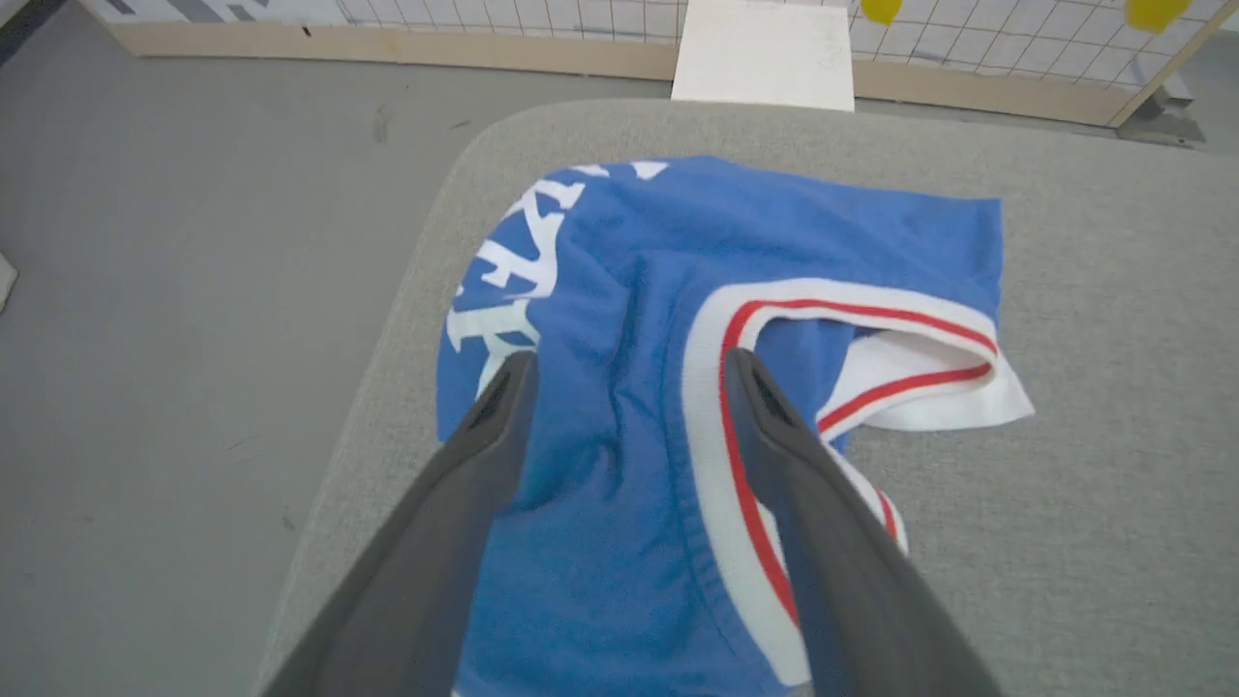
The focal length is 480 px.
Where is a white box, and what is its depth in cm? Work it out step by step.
Position in the image: (764, 53)
Endpoints: (681, 45), (851, 56)
Size in pixels = sqrt((851 - 681)^2 + (56 - 45)^2) = 170 px
True size: about 20.4 cm
Depth = focal length * true size / size in pixels = 480 * 20.4 / 170 = 57.6 cm
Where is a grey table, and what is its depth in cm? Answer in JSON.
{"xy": [1083, 541], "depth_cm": 15.1}
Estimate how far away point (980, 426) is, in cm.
17.1
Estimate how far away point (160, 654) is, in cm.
46.0
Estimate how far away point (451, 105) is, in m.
0.793
